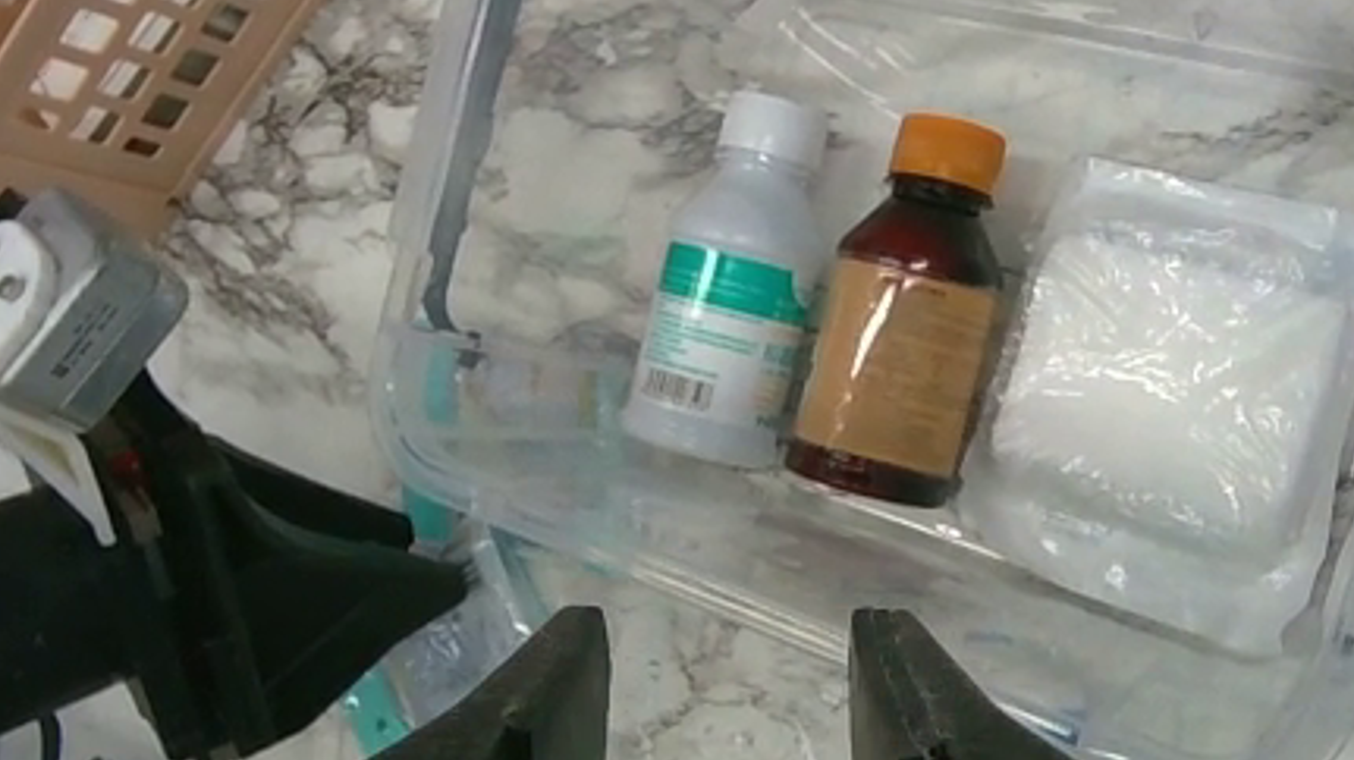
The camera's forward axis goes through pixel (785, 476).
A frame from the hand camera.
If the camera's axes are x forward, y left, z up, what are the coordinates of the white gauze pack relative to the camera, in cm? 30.7, -9.8, 2.5
